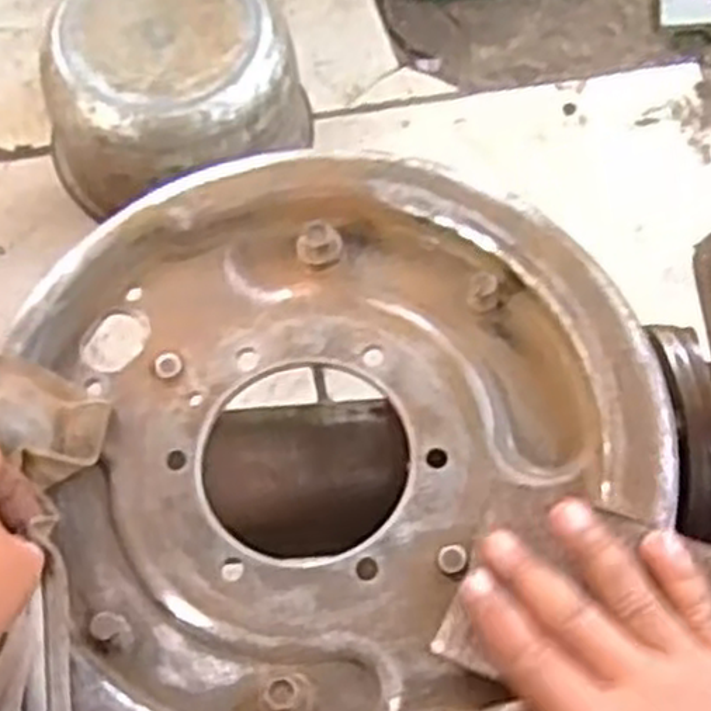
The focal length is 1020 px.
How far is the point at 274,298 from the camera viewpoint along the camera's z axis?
0.482 metres

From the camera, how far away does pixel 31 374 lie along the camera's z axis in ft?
1.520

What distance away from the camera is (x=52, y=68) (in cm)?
86.7

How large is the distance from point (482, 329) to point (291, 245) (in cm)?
9.9

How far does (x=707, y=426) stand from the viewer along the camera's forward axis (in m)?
0.453

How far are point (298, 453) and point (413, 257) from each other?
4.11 inches

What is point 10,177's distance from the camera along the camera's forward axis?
0.956 meters

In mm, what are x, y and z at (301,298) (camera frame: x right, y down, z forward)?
(-25, -24, 480)

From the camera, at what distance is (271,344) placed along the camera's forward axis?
0.469 m

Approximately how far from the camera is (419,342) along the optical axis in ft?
1.515

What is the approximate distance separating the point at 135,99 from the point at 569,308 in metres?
0.503

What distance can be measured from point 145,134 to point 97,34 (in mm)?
95

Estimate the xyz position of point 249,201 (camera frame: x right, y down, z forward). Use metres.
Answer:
(-0.050, -0.069, 0.494)

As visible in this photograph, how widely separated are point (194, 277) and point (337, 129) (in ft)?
1.697

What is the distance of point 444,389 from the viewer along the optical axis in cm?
44.9

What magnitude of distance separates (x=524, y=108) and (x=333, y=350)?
0.598 m

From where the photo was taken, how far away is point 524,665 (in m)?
0.365

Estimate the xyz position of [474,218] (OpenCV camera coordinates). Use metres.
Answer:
(0.053, -0.058, 0.472)
